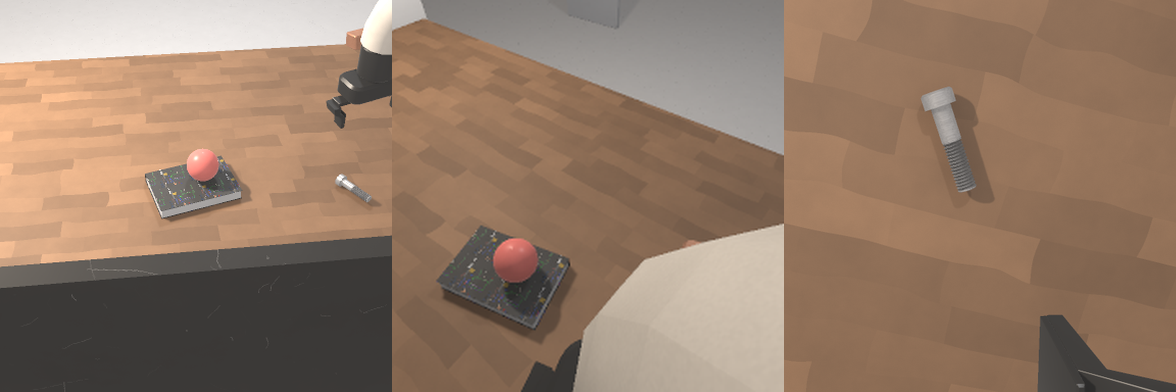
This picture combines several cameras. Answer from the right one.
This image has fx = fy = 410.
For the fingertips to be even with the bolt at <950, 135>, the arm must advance 21.2 cm.
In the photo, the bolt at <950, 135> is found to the right of the gripper.
